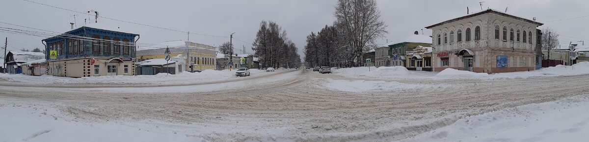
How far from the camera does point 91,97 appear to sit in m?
10.7

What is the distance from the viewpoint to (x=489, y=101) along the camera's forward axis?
8.64 m

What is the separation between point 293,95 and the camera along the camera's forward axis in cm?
1169

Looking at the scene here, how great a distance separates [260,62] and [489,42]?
168ft

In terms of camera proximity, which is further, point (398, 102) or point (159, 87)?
point (159, 87)

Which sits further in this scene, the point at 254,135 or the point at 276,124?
the point at 276,124

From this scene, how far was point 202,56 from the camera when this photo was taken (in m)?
53.3

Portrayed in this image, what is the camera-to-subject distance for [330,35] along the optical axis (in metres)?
64.8

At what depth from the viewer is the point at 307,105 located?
8.91 metres

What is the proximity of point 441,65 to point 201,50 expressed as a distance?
4090 cm

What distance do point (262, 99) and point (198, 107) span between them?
8.77 feet

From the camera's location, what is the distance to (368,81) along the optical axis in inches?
693

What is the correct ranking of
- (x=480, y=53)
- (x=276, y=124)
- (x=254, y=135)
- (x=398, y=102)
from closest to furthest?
(x=254, y=135) → (x=276, y=124) → (x=398, y=102) → (x=480, y=53)

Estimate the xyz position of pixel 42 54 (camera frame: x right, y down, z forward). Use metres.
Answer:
(-55.45, -3.62, 60.16)

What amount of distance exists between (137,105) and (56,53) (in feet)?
119

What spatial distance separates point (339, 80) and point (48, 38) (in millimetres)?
39518

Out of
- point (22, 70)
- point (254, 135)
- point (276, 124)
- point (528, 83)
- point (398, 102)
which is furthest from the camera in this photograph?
point (22, 70)

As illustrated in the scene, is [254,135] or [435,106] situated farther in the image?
[435,106]

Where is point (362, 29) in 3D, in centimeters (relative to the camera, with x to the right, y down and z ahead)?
(1084, -656, 4319)

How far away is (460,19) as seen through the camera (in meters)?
30.8

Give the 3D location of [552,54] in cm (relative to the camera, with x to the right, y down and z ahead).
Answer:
(4918, -323, 5203)

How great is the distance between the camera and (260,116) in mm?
6820

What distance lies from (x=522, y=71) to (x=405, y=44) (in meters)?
23.9
